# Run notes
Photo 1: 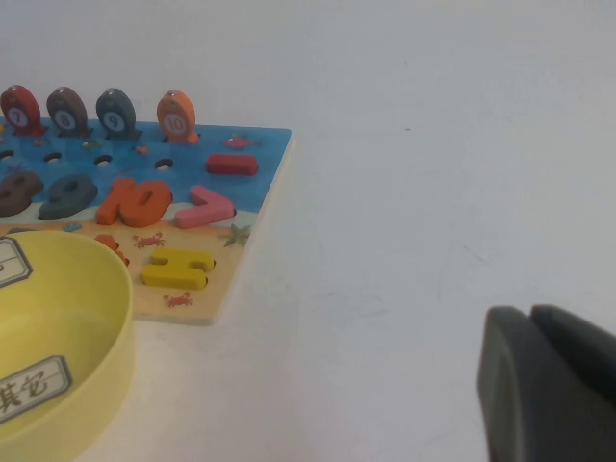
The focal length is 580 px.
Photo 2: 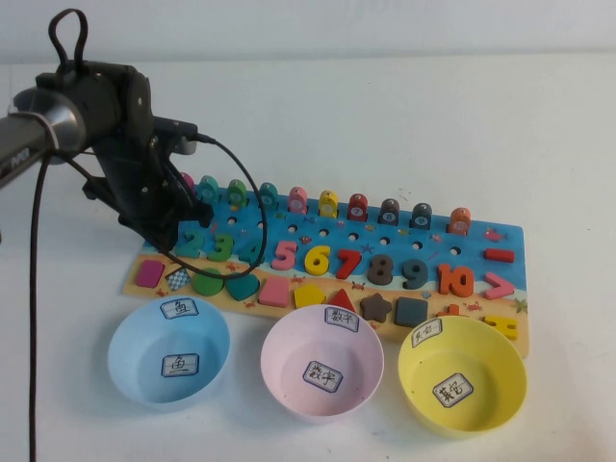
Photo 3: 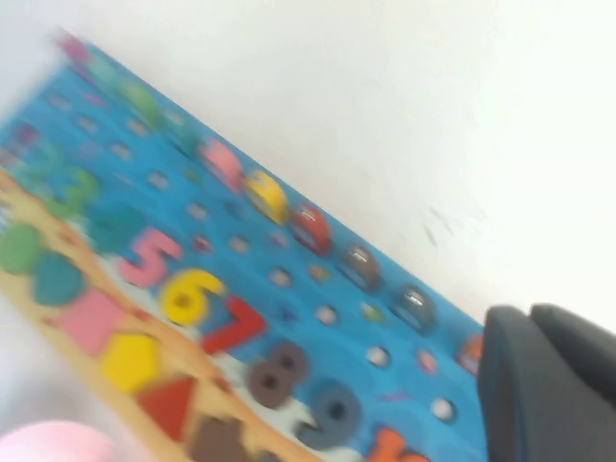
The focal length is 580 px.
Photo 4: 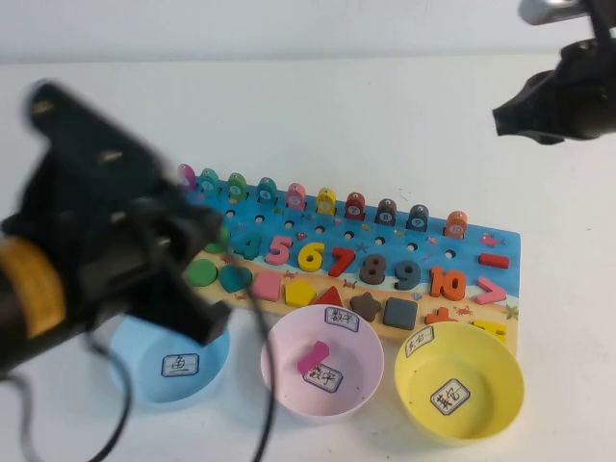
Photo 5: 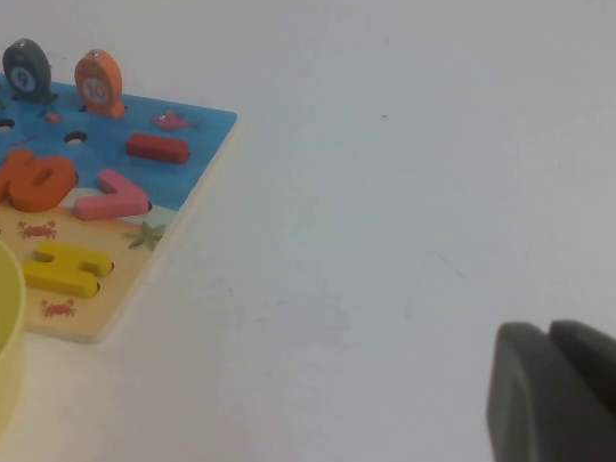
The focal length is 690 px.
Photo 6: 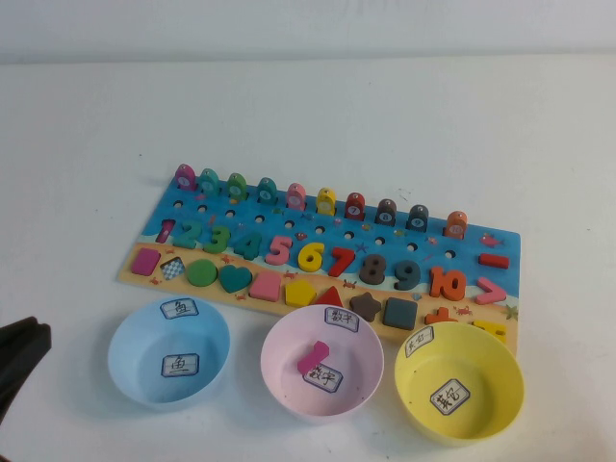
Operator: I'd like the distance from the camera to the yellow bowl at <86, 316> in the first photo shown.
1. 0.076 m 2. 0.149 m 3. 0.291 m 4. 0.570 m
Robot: 3.
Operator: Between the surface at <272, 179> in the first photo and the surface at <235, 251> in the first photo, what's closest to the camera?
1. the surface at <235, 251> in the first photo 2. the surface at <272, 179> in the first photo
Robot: 1.
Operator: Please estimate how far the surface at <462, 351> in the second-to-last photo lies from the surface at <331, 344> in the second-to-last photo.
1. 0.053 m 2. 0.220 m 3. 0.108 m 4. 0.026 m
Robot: 1.
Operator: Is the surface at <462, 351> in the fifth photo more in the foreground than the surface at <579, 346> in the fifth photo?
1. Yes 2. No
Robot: 2.
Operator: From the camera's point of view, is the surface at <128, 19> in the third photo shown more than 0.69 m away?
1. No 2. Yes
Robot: 1.
